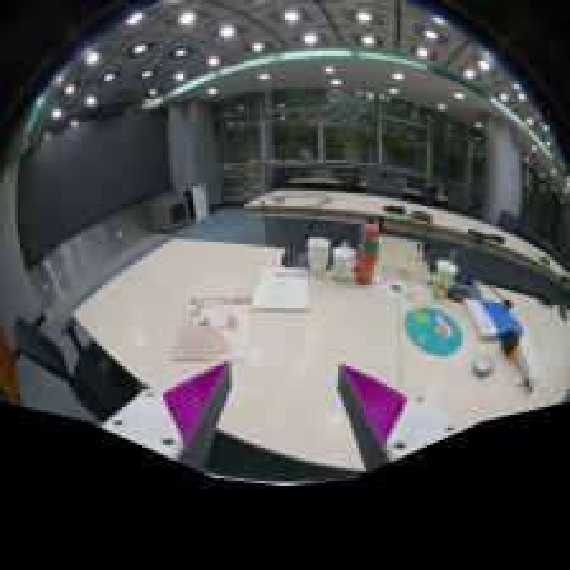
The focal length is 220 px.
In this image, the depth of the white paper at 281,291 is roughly 772 mm.
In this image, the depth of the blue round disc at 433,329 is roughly 574 mm.
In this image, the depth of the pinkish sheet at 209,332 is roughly 620 mm.
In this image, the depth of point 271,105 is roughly 4017 mm.
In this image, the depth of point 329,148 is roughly 4472 mm.
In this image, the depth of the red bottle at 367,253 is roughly 734 mm.
